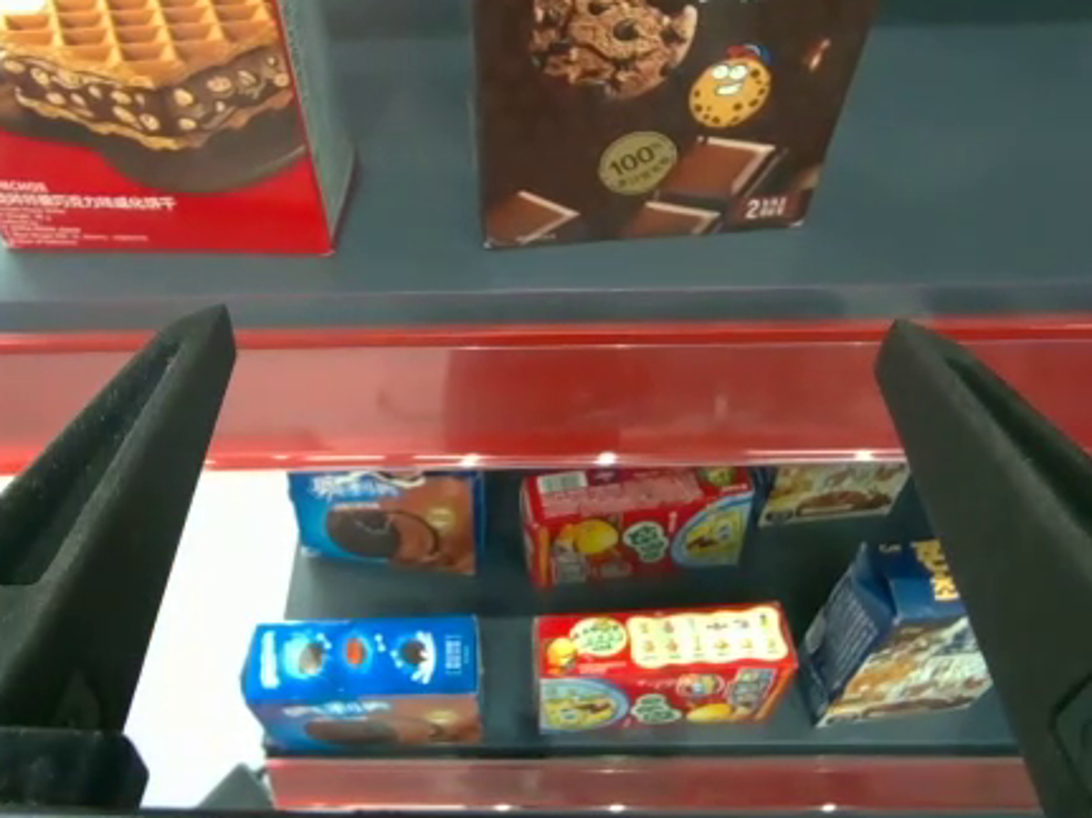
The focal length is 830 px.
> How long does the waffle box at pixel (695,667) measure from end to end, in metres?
Roughly 0.136 metres at its longest.
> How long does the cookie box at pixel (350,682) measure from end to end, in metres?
Roughly 0.125 metres at its longest.
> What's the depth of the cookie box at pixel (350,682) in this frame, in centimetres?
43.9 centimetres.
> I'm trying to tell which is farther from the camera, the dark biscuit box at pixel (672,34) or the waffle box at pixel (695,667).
The waffle box is the more distant one.
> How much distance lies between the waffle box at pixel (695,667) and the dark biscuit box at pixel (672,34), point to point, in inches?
I get 14.0 inches.
